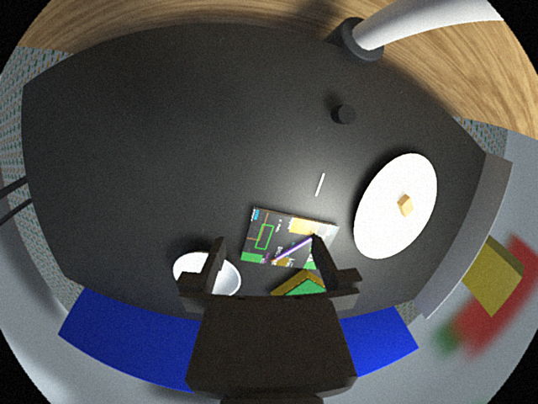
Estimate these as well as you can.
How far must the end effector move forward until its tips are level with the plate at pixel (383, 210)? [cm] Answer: 17.2 centimeters
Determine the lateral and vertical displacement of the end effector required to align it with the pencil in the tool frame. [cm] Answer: 4.8 centimeters to the right and 9.9 centimeters down
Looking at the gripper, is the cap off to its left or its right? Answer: Right
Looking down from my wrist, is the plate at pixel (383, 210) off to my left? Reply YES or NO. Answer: NO
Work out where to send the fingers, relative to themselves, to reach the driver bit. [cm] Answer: 9.1 centimeters to the right, 2.3 centimeters up and 15.2 centimeters forward
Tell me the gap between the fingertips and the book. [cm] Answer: 16.7 centimeters
